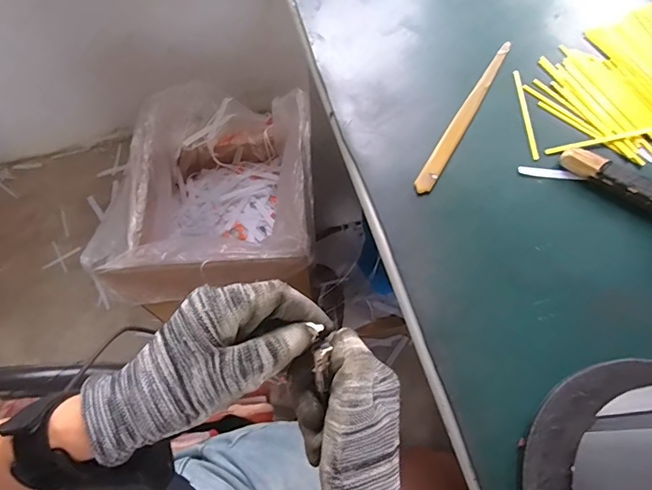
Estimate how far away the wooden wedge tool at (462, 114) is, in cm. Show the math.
Edges: (509, 41), (417, 194)
Physical size parallel to the image plane ≈ 18.0 cm
Size in the image = √((509 − 417)² + (194 − 41)²) = 179 px
Focal length ≈ 460 px
Depth = focal length × physical size / size in the image = 460 × 18.0 / 179 = 46.3 cm
